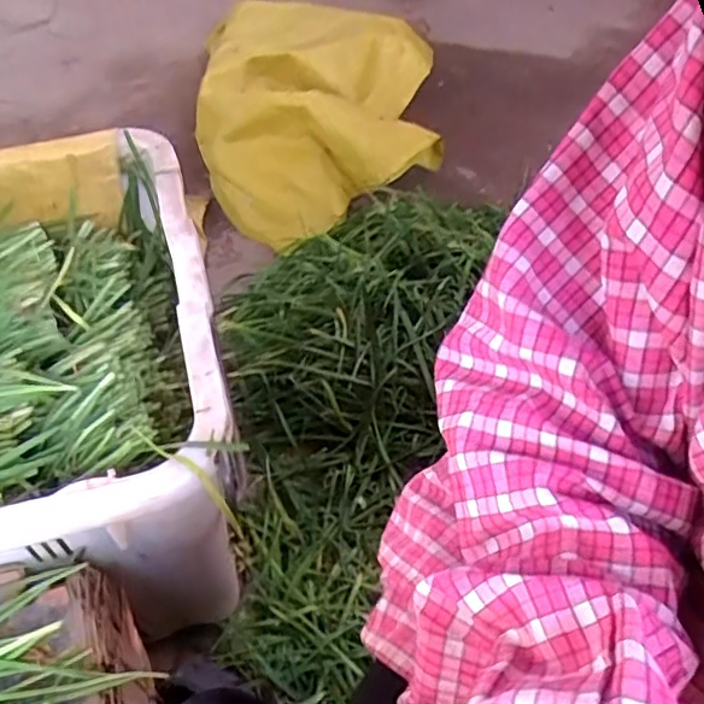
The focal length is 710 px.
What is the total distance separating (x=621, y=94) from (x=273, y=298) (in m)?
0.741

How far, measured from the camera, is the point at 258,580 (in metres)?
0.812

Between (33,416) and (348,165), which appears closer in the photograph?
(33,416)

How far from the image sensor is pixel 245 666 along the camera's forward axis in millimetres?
737

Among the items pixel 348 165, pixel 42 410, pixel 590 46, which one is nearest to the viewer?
pixel 42 410

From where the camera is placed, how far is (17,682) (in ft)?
1.557

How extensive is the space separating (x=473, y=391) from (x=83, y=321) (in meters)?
0.466

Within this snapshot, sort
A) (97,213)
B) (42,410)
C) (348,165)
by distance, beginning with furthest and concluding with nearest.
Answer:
(348,165), (97,213), (42,410)

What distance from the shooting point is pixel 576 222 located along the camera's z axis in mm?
318

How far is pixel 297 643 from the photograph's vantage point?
0.753 metres

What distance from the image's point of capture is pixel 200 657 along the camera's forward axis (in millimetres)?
768

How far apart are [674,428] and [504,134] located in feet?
3.907

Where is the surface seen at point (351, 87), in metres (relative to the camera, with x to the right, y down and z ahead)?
(-0.001, -0.469, 1.269)

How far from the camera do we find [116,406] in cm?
57.7

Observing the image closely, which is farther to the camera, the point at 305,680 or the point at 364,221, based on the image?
the point at 364,221

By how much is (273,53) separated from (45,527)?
996mm

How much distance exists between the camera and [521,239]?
1.033 ft

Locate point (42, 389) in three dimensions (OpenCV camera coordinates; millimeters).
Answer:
(-255, 31, 580)

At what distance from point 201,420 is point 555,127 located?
1.154 metres

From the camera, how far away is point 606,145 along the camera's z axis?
1.024ft

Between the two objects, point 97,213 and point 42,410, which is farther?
point 97,213

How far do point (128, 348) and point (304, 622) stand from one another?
0.357 meters

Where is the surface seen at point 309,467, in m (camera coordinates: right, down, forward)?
(-0.055, 0.147, 0.900)
